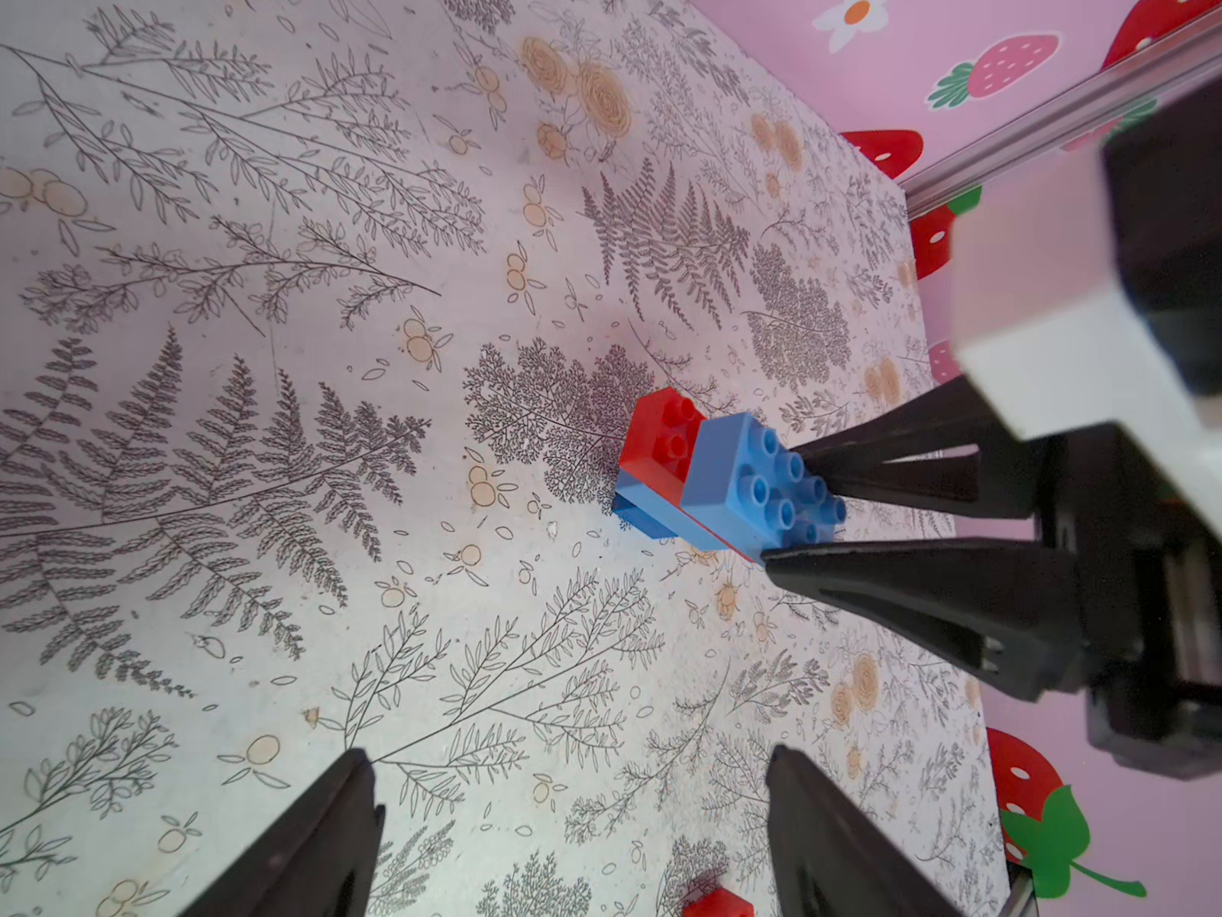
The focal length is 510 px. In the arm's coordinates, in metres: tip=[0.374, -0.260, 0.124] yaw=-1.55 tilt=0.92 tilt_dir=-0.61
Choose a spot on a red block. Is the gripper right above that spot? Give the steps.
Red block: pixel (664, 448)
Spot straight below the gripper: (389, 690)
Gap right in the image ≈ 0.079 m
Gap up in the image ≈ 0.082 m
Image right, in the arm's axes = (cos(yaw), sin(yaw)) = (cos(-1.55), sin(-1.55)) = (0.021, -1.000)
Image up, in the arm's axes = (-sin(yaw), cos(yaw)) = (1.000, 0.021)
Move = gap right * image right + gap up * image up = 0.079 * (0.021, -1.000) + 0.082 * (1.000, 0.021) = (0.084, -0.077) m
Goal = tip + move = (0.374, -0.260) + (0.084, -0.077) = (0.458, -0.337) m
Distance to move = sqrt(0.084^2 + (-0.077)^2) = 0.114 m
Lined up (within 0.02 m)? 0.114 >= 0.02, so no
